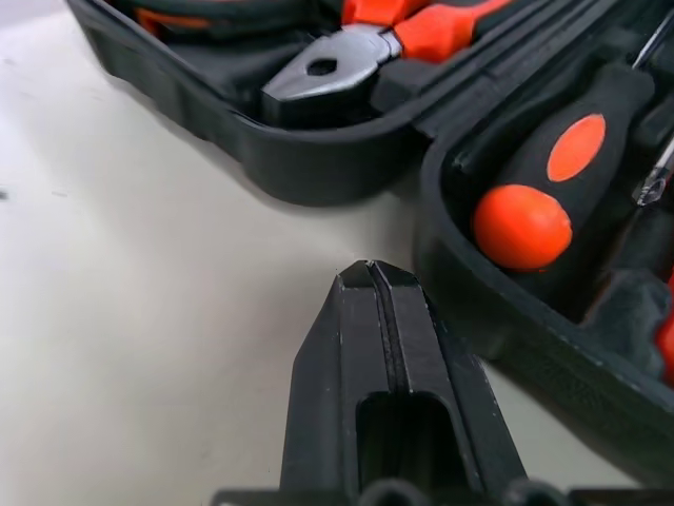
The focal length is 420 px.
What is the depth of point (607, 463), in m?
0.083
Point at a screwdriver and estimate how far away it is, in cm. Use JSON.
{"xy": [558, 176], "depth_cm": 9.6}
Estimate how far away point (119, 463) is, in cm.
7.7
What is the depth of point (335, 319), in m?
0.073
